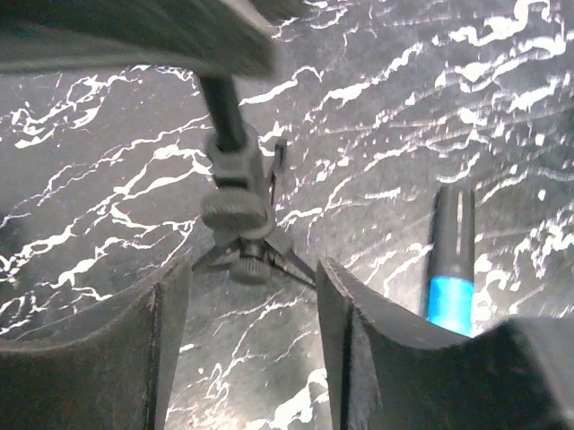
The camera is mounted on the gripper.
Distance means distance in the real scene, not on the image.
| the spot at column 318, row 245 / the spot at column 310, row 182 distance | 5.2cm |
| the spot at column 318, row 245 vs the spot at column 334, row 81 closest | the spot at column 318, row 245 |
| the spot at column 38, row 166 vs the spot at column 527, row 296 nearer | the spot at column 527, row 296 |
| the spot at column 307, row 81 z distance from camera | 34.4cm |
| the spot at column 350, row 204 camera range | 29.6cm |
